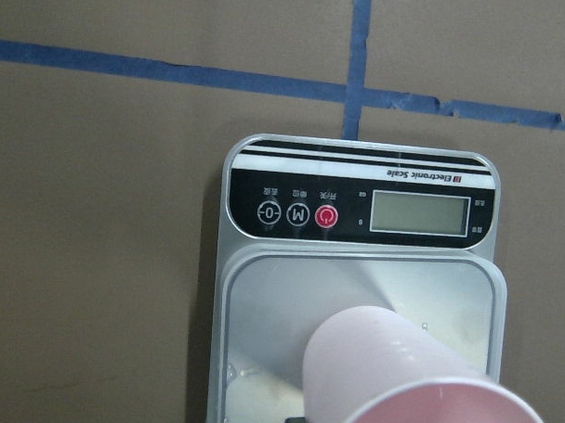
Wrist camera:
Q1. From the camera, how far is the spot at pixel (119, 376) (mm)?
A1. Looks like 228 mm.

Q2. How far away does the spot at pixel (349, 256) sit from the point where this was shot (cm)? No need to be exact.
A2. Its depth is about 21 cm.

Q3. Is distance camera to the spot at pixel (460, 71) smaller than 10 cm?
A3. no

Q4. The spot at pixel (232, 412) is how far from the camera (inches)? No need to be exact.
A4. It's roughly 8 in from the lens.

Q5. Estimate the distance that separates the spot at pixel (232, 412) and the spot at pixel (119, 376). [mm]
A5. Close to 67 mm.

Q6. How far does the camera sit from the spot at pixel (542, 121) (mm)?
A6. Close to 254 mm.

